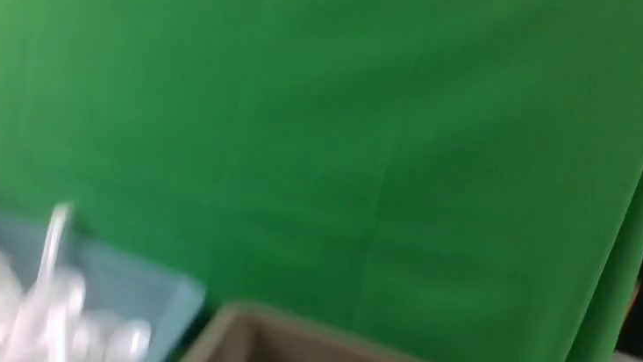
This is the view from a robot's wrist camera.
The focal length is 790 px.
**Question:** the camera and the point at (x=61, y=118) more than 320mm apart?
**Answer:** yep

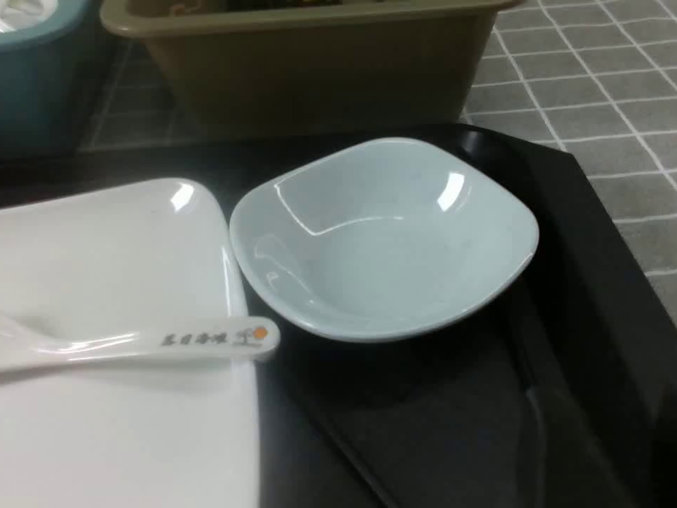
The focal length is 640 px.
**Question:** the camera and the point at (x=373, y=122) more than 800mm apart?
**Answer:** nope

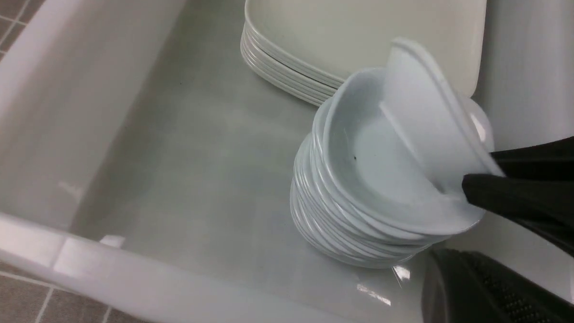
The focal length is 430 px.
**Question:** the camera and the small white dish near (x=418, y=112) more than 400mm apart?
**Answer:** nope

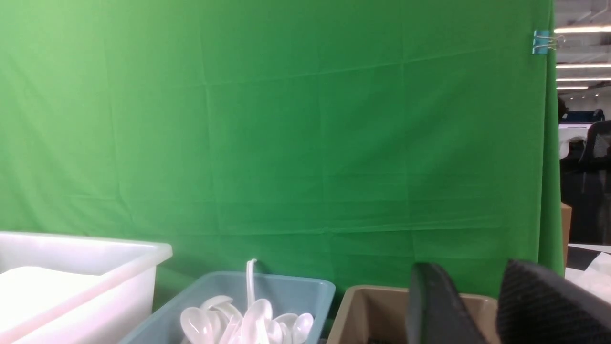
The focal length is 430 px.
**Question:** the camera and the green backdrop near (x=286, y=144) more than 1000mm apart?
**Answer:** nope

